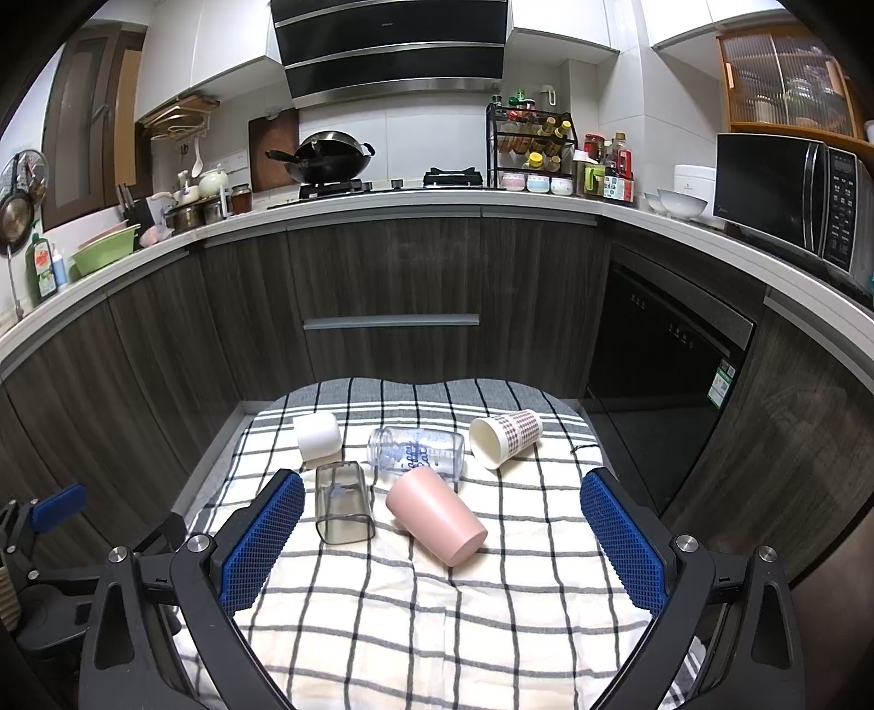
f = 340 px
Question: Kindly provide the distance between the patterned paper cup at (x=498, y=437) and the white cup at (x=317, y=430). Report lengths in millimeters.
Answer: 255

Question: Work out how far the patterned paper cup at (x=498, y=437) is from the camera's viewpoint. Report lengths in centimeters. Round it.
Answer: 43

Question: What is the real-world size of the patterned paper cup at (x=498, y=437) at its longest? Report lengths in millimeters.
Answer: 108

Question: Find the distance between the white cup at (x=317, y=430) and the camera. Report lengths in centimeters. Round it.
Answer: 46

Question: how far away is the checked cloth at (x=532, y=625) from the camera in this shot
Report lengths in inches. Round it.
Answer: 11

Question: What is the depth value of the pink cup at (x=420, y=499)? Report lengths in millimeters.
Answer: 350

